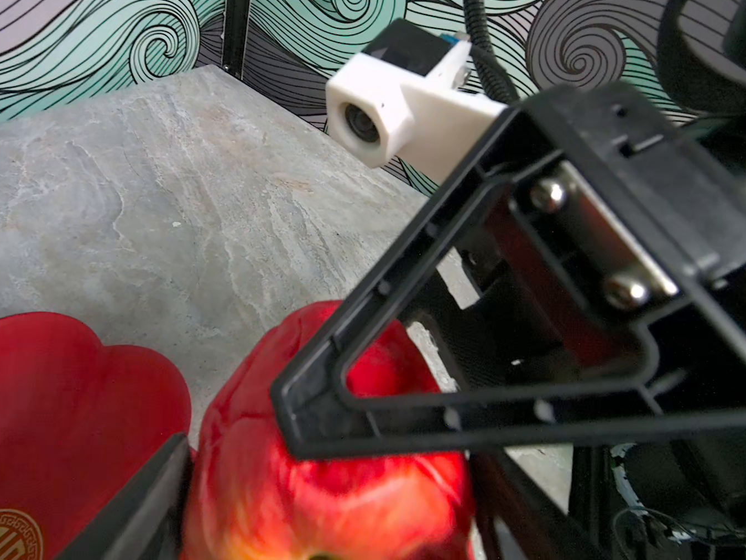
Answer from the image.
Query: Is the gold emblem more or less of a hazard to an arm working on the left side of the view than to one on the right?
Result: More
Query: Which half of the photo could you skip when looking for the gold emblem, right or left?
Result: Right
